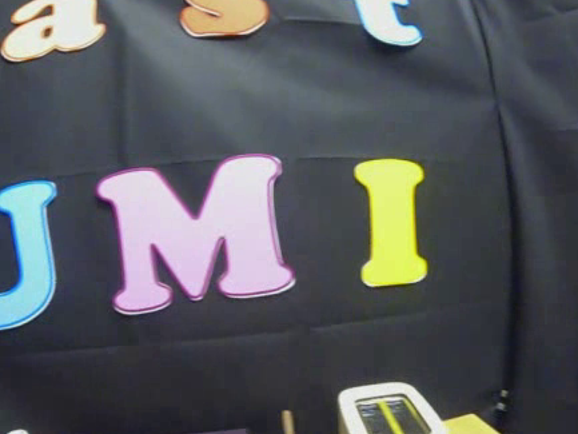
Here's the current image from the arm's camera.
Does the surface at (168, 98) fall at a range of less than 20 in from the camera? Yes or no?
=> no
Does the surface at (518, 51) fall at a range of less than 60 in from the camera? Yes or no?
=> yes
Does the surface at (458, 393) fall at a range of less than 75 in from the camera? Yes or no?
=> yes
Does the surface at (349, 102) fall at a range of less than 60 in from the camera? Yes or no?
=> yes
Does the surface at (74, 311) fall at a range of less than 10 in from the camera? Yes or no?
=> no
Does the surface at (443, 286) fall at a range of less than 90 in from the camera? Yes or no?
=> yes
